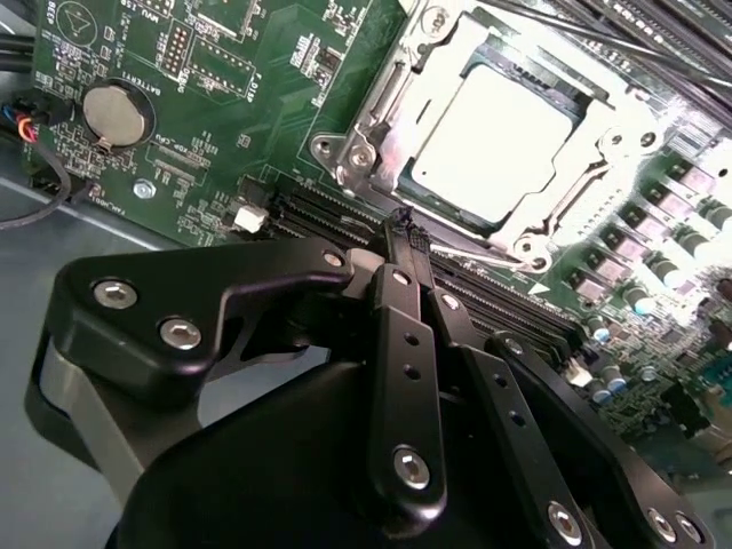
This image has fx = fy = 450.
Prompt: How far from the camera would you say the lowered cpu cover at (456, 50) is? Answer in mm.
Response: 133

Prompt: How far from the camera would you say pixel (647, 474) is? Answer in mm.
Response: 89

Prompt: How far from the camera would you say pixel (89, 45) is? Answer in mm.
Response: 143

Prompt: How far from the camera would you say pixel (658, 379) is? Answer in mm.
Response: 210

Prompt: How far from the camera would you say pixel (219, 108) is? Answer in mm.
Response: 152

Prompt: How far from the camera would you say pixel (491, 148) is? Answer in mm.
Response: 148

